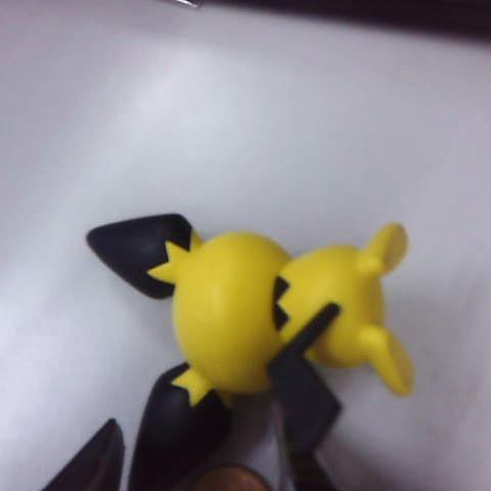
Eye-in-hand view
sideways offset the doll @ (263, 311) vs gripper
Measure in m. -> right: 0.013 m
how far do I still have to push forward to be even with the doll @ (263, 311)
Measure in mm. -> 6 mm
